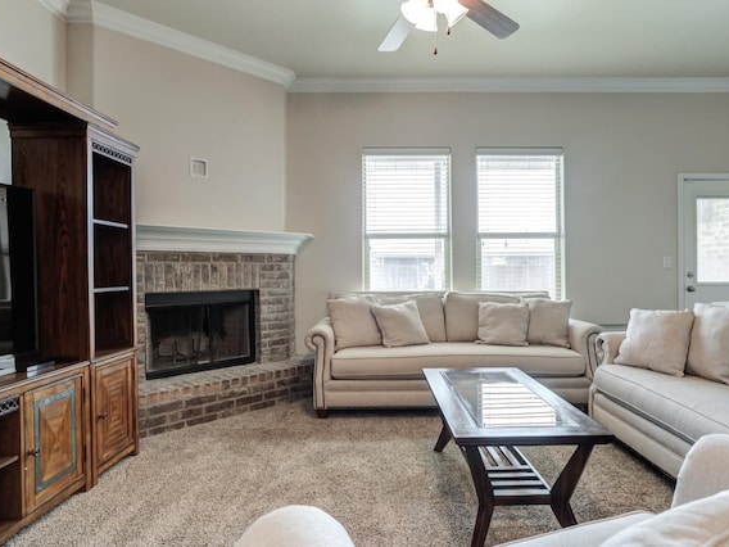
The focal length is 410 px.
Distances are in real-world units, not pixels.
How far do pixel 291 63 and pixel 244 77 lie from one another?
445mm

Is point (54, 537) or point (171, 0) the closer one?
point (54, 537)

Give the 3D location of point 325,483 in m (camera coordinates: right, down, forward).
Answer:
(-0.21, 1.12, 2.19)

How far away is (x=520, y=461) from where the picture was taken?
81.1 inches

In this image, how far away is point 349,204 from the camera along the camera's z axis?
4123 millimetres

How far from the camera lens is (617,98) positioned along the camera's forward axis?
407 cm

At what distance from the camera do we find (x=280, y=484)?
7.16 feet

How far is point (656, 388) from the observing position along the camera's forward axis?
2175mm

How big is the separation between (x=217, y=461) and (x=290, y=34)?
10.3ft

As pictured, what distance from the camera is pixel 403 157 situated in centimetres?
413

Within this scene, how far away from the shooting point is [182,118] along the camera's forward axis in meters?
3.42

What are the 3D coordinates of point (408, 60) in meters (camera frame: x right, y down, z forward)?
(0.40, -1.89, 3.64)

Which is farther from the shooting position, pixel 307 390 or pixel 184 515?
pixel 307 390

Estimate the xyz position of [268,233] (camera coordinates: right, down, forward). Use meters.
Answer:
(-0.85, -0.36, 3.67)

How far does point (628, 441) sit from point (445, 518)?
49.6 inches

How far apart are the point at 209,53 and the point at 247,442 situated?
3.11 m

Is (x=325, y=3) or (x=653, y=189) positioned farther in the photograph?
(x=653, y=189)

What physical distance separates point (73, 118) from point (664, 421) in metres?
3.39

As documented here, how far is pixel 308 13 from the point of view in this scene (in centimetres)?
301

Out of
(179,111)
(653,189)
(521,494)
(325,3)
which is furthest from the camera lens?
(653,189)

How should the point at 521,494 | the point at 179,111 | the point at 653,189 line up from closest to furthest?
1. the point at 521,494
2. the point at 179,111
3. the point at 653,189

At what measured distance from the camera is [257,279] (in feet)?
12.3

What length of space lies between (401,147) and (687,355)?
290 cm
